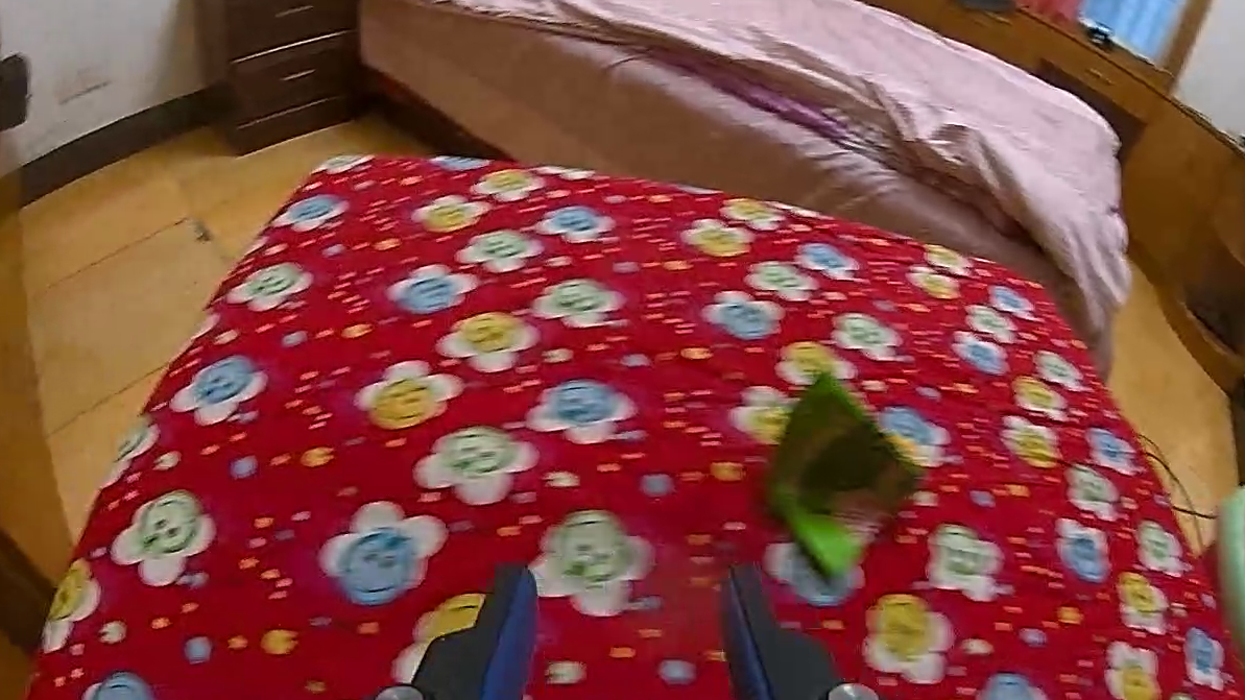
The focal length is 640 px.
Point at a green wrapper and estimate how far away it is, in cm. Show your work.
Pixel: (829, 474)
Edges: (784, 528), (879, 426)
Apparent size = sqrt((879 - 784)**2 + (528 - 426)**2) = 139 px
True size ~ 5.3 cm
Depth = focal length * true size / apparent size = 640 * 5.3 / 139 = 24.4 cm
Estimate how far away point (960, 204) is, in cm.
80.1
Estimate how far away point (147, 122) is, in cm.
134.2
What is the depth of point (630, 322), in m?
0.313
